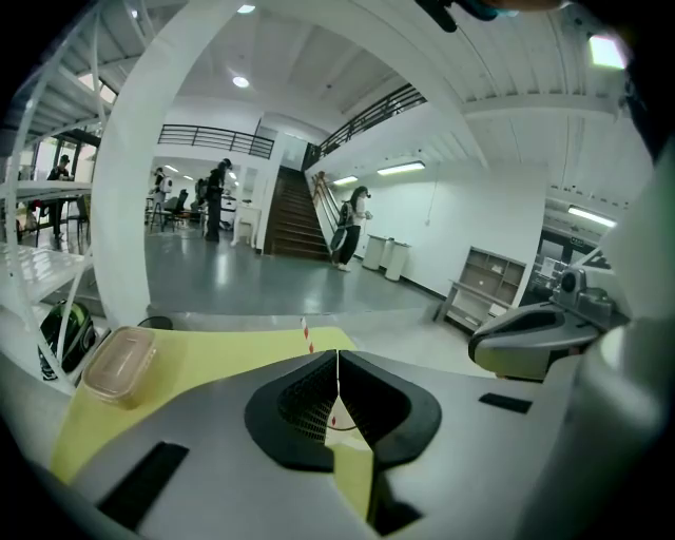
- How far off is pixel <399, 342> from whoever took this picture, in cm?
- Around 161.4cm.
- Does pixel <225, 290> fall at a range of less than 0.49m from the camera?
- No.
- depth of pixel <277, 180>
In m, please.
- Around 2.325m.
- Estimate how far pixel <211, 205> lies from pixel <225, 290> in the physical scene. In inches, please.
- Around 92.8in.
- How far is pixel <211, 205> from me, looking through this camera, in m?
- Around 2.453m.
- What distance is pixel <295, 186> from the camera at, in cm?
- Around 480.9cm.
